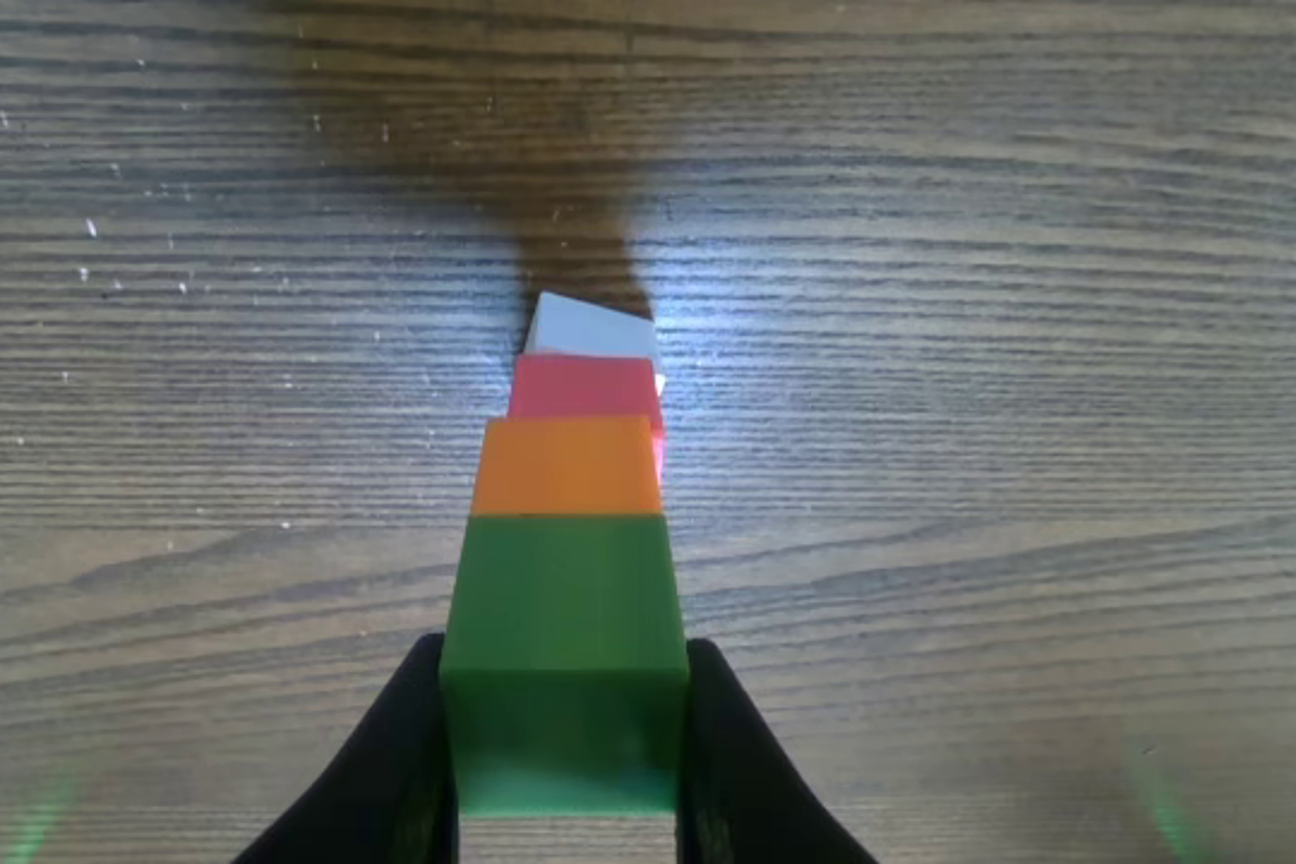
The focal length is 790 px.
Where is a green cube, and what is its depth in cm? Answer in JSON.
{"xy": [562, 649], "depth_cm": 8.1}
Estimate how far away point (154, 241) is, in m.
0.161
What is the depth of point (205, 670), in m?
0.229
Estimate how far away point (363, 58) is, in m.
0.143
